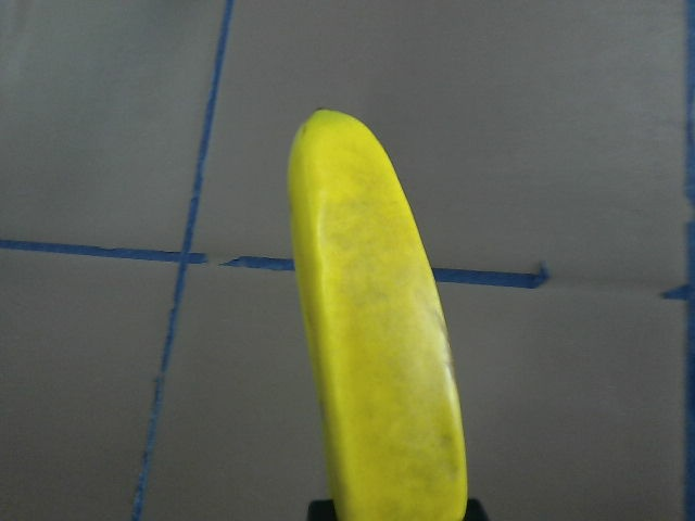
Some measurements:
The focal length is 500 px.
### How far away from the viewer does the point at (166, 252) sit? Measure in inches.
about 18.6 inches

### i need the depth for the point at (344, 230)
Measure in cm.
about 13.6 centimetres

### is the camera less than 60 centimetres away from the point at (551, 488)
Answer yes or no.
yes

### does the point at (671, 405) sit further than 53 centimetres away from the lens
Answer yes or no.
no

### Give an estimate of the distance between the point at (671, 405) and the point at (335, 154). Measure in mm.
about 279 millimetres

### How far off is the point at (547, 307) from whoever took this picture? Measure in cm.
about 34.0 centimetres

